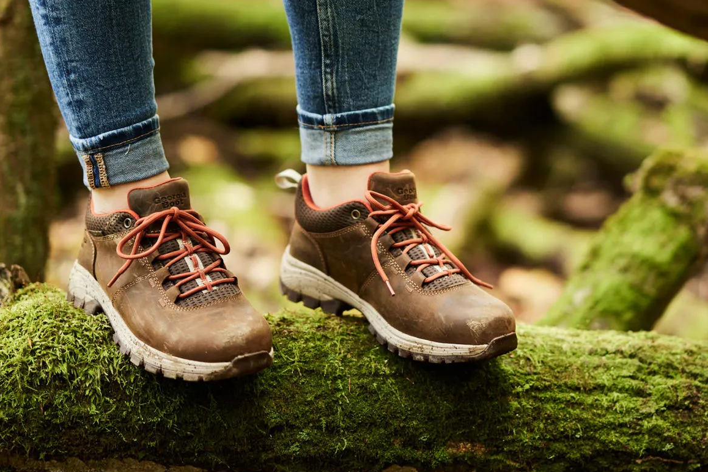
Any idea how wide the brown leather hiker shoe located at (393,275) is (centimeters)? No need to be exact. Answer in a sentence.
The brown leather hiker shoe located at (393,275) has a width of 11 centimeters.

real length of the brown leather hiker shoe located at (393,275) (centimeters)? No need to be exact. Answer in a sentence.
The physical length of the brown leather hiker shoe located at (393,275) comes to roughly 27 centimeters.

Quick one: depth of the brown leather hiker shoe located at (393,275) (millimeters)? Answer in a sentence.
The brown leather hiker shoe located at (393,275) appears at a camera distance of 1082 millimeters.

